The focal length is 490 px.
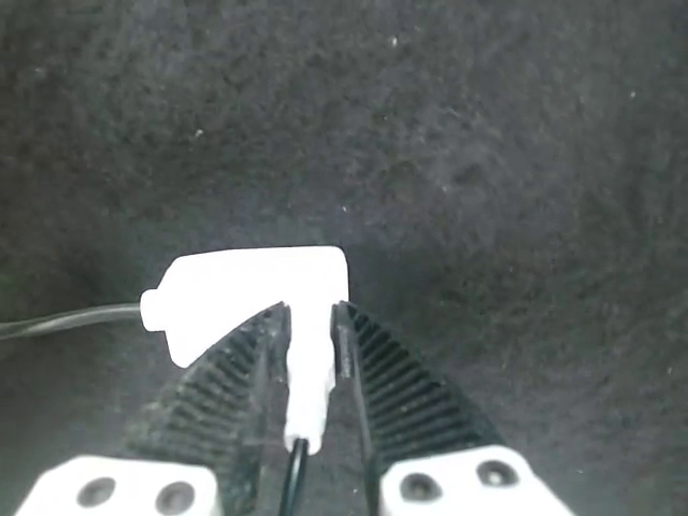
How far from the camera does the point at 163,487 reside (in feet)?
0.218

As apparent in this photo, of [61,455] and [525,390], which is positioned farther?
[61,455]

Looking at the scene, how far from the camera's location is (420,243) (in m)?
0.131

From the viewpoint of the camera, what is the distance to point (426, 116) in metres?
0.116

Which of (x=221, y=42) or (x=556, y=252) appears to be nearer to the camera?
(x=221, y=42)

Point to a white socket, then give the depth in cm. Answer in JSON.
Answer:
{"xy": [253, 289], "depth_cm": 13.2}

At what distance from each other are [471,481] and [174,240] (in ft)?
0.314

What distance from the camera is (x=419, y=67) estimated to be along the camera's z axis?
0.112 m

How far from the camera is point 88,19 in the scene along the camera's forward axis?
10.9cm

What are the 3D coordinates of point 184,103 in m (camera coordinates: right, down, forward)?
(-0.037, -0.035, 0.117)

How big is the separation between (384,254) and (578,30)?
68mm

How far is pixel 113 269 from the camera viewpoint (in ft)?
0.454

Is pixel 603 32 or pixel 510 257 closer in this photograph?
pixel 603 32

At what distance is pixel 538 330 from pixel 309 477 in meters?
0.094

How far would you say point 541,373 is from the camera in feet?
0.488

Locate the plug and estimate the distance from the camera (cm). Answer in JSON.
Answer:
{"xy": [307, 376], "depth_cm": 11.7}

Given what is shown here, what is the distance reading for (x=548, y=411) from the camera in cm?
15.5

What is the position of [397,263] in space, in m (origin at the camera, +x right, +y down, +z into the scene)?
(0.016, 0.004, 0.134)

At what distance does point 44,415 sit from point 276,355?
0.349 ft
